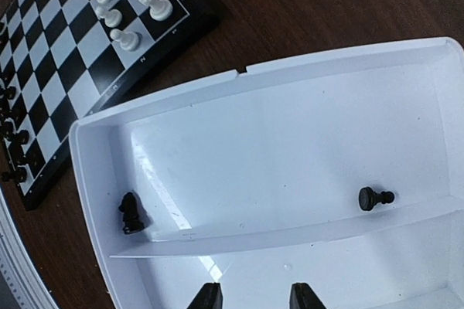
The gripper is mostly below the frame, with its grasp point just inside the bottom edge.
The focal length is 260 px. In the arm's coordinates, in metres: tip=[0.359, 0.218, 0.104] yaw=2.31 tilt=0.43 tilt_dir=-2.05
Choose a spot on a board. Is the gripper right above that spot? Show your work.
Board: at (66, 69)
Going straight down, the gripper lands at: (271, 243)
Offset right in the image ≈ -0.184 m
Offset up in the image ≈ 0.137 m
Image right, in the arm's axes = (cos(yaw), sin(yaw)) = (cos(2.31), sin(2.31)) = (-0.674, 0.739)
Image up, in the arm's axes = (-sin(yaw), cos(yaw)) = (-0.739, -0.674)
Move = offset right × image right + offset up × image up = -0.184 × (-0.674, 0.739) + 0.137 × (-0.739, -0.674) = (0.023, -0.228) m
Target = tip + move = (0.359, 0.218) + (0.023, -0.228) = (0.382, -0.010) m
Distance to move = √(0.023² + (-0.228)²) = 0.229 m
Lined up (within 0.02 m)? 0.229 ≥ 0.02, so no
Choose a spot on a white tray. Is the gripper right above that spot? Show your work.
White tray: at (246, 166)
Going straight down, the gripper lands at: (271, 243)
Offset right in the image ≈ -0.020 m
Offset up in the image ≈ 0.047 m
Image right, in the arm's axes = (cos(yaw), sin(yaw)) = (cos(2.31), sin(2.31)) = (-0.674, 0.739)
Image up, in the arm's axes = (-sin(yaw), cos(yaw)) = (-0.739, -0.674)
Move = offset right × image right + offset up × image up = -0.020 × (-0.674, 0.739) + 0.047 × (-0.739, -0.674) = (-0.021, -0.046) m
Target = tip + move = (0.359, 0.218) + (-0.021, -0.046) = (0.338, 0.172) m
Distance to move = √((-0.021)² + (-0.046)²) = 0.051 m
Lined up (within 0.02 m)? 0.051 ≥ 0.02, so no
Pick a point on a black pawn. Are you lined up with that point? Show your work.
Black pawn: at (368, 197)
Going straight down, the gripper lands at: (271, 243)
Offset right in the image ≈ 0.061 m
Offset up in the image ≈ 0.027 m
Image right, in the arm's axes = (cos(yaw), sin(yaw)) = (cos(2.31), sin(2.31)) = (-0.674, 0.739)
Image up, in the arm's axes = (-sin(yaw), cos(yaw)) = (-0.739, -0.674)
Move = offset right × image right + offset up × image up = 0.061 × (-0.674, 0.739) + 0.027 × (-0.739, -0.674) = (-0.061, 0.027) m
Target = tip + move = (0.359, 0.218) + (-0.061, 0.027) = (0.298, 0.245) m
Distance to move = √((-0.061)² + 0.027²) = 0.067 m
Lined up (within 0.02 m)? 0.067 ≥ 0.02, so no
